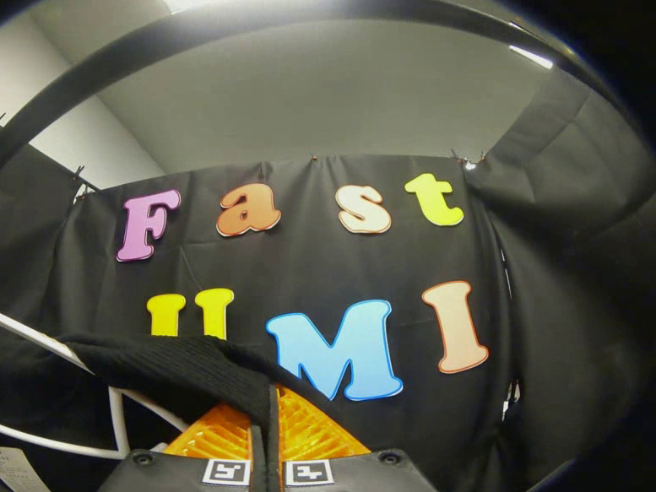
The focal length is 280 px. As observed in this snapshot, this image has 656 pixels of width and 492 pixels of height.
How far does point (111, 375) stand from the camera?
0.087m

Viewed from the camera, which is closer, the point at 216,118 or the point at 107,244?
the point at 107,244

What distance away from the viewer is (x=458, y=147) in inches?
105.96

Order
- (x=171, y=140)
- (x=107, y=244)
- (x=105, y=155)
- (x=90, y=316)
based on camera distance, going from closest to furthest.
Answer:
(x=90, y=316) < (x=107, y=244) < (x=105, y=155) < (x=171, y=140)

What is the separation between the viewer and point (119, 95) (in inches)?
61.20

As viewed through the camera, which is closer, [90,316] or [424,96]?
[90,316]

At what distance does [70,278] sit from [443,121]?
10.468ft

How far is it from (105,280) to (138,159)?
2168 mm

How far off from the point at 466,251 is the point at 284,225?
61.5cm

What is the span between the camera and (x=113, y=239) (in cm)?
81.4

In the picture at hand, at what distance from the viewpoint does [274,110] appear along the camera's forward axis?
216.2 cm

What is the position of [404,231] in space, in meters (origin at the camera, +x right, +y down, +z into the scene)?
(0.254, -0.056, 0.867)

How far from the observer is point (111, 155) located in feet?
5.951

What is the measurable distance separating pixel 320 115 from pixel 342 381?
242.1 cm

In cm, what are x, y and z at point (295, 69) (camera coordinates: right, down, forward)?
(-14.9, -165.0, 178.6)

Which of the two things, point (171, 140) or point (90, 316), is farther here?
point (171, 140)

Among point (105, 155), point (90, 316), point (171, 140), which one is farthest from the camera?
point (171, 140)

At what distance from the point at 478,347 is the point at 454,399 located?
6.93 inches

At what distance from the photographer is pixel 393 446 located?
20.16 inches

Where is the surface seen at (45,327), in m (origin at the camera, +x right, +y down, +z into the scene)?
(-1.002, 0.317, 0.529)

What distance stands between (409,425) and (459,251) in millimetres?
601

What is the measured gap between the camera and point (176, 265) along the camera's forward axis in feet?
2.554

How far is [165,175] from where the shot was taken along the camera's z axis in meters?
1.014
